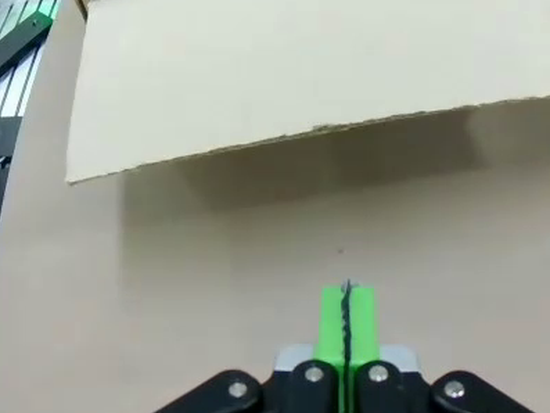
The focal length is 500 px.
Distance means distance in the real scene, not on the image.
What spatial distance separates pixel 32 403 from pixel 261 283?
158 millimetres

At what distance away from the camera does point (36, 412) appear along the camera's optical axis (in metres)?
0.252

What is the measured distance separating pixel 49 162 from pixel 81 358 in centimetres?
14.9

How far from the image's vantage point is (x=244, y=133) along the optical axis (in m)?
0.212

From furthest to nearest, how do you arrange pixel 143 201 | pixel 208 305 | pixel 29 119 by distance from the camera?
pixel 29 119
pixel 143 201
pixel 208 305

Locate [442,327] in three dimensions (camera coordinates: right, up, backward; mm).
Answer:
(92, -69, -260)

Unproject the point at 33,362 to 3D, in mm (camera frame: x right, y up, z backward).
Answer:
(-148, -95, -267)

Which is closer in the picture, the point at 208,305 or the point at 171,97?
the point at 171,97

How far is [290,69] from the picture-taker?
0.228m

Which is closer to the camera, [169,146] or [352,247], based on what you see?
[169,146]

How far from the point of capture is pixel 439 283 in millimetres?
273

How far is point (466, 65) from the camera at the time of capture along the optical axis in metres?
0.219

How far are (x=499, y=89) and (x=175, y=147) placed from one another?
0.497 feet

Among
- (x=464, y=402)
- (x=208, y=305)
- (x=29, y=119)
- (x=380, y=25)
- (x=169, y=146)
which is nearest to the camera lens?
(x=464, y=402)

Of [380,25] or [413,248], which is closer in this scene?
[380,25]

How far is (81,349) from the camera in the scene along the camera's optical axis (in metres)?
0.270

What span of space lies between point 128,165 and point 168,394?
0.128m

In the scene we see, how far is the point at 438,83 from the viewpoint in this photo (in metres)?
0.214

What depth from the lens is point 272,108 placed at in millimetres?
216

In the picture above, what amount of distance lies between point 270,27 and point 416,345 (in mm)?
188

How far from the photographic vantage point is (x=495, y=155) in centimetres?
31.2

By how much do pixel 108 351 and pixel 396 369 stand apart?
0.210 meters

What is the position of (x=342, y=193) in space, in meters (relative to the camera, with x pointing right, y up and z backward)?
(0.042, 0.008, -0.308)
